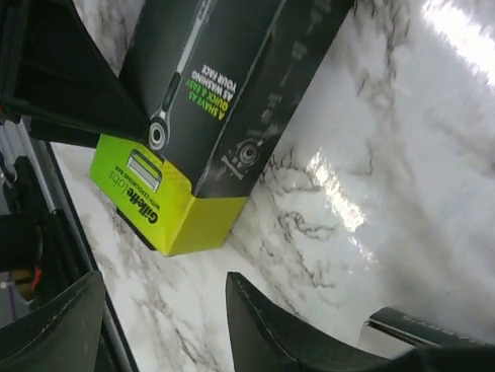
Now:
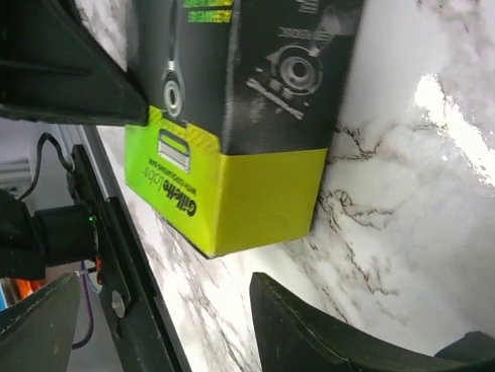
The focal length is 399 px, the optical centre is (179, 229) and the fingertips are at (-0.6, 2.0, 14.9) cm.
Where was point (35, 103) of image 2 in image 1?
[52, 106]
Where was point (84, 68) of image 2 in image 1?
[100, 85]
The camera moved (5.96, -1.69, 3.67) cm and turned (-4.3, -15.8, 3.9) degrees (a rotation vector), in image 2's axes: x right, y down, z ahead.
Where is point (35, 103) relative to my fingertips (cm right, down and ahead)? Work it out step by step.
Same point in image 1: (52, 106)
Lens distortion: small
Corrected for the turn = (52, 106) rotated by (4.3, 15.8, -3.9) degrees = (156, 84)
Disparity in x = 156 - 35 = 121 px
Pixels from centre = 156 - 179 = -23 px
Depth = (focal length × move right - pixels from centre × move ahead) / disparity = (399 × 5.96 - (-23) × 3.67) / 121 = (2378.04 - (-84.41)) / 121 = 2462.45 / 121 = 20.4 cm
Right of the camera = (x - centre x) × depth / focal length = (35 - 179) × 20.4 / 399 = -7.4 cm
Down from the camera = (y - centre y) × depth / focal length = (103 - 229) × 20.4 / 399 = -6.4 cm
From the fingertips = (right, down, depth) - fingertips = (-7.4, -6.4, 20.4) - (-0.6, 2.0, 14.9) = (-6.8, -8.4, 5.5) cm
Between the fingers? no
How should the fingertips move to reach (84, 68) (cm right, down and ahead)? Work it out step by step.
Same point in image 1: (100, 85)
Lens distortion: small
Corrected for the turn = (100, 85) rotated by (4.3, 15.8, -3.9) degrees = (200, 55)
Disparity in x = 200 - 84 = 116 px
Pixels from centre = 200 - 179 = 21 px
Depth = (focal length × move right - pixels from centre × move ahead) / disparity = (399 × 5.96 - 21 × 3.67) / 116 = (2378.04 - 77.07) / 116 = 2300.97 / 116 = 19.8 cm
Right of the camera = (x - centre x) × depth / focal length = (84 - 179) × 19.8 / 399 = -4.7 cm
Down from the camera = (y - centre y) × depth / focal length = (68 - 229) × 19.8 / 399 = -8.0 cm
From the fingertips = (right, down, depth) - fingertips = (-4.7, -8.0, 19.8) - (-0.6, 2.0, 14.9) = (-4.1, -10.0, 4.9) cm
Between the fingers? no
